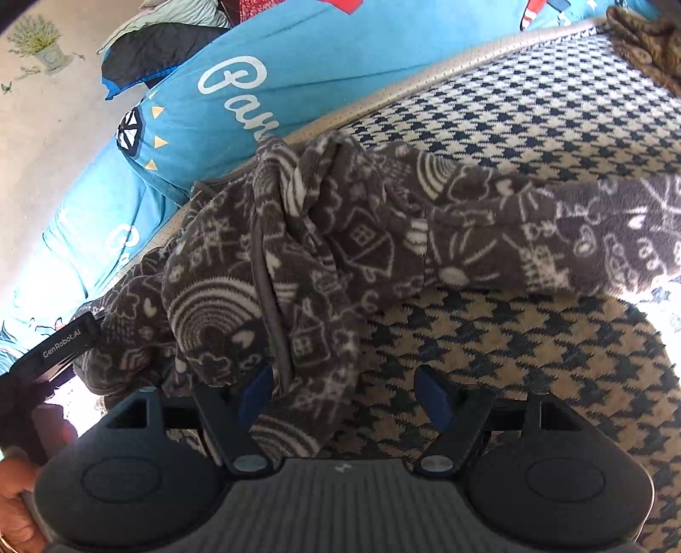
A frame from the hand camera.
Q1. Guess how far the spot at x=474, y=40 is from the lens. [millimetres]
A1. 285 mm.

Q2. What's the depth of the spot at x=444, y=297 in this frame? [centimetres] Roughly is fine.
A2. 19 cm.

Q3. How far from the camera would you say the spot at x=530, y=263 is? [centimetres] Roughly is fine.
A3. 15 cm.

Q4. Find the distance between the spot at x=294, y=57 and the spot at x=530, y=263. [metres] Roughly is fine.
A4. 0.35 m.

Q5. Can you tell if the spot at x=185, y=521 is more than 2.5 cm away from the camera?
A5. Yes.

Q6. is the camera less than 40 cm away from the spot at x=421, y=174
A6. Yes.

